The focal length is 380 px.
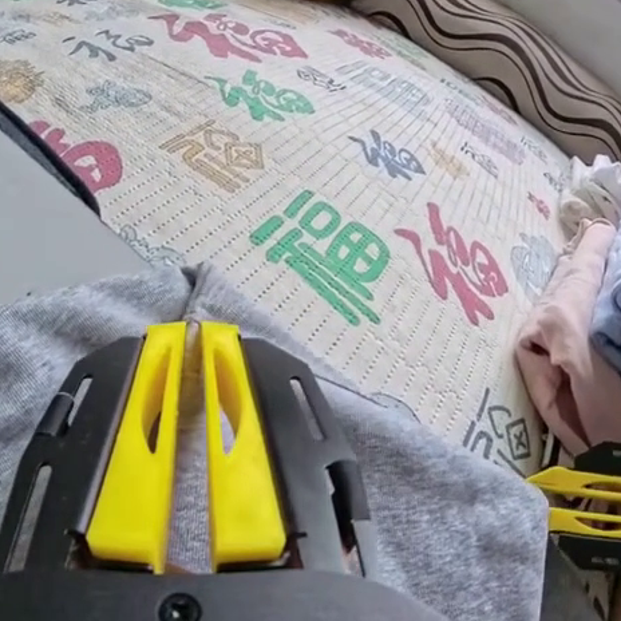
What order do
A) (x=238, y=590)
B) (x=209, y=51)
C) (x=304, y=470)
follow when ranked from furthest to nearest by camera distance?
1. (x=209, y=51)
2. (x=304, y=470)
3. (x=238, y=590)

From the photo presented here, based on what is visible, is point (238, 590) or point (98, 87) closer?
point (238, 590)

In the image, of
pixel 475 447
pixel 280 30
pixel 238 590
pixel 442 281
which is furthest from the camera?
pixel 280 30

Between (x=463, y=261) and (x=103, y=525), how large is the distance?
1.199 ft

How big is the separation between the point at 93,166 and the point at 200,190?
91 mm

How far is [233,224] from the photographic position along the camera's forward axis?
0.27 m

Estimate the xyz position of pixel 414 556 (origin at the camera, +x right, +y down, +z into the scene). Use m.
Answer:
(0.065, 0.131, 0.184)

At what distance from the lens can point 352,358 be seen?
25.0 cm

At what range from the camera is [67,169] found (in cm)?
23.1

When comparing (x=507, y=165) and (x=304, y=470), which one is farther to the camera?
(x=507, y=165)

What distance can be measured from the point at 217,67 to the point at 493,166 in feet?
1.37

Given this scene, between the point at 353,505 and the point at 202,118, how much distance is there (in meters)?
0.36

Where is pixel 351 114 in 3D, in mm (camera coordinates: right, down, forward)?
(62, -238, 439)

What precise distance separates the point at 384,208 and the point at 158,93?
10.12 inches

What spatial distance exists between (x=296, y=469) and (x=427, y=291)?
0.861 feet

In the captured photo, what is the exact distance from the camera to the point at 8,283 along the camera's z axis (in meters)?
0.17

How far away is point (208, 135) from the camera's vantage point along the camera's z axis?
0.32 meters

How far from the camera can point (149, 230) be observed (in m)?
0.24

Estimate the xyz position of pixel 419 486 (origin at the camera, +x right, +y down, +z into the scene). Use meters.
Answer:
(0.066, 0.096, 0.201)

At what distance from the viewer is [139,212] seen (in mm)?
246

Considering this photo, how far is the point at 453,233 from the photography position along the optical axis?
0.38 m

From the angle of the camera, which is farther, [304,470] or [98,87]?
[98,87]

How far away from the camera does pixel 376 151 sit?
1.329 feet
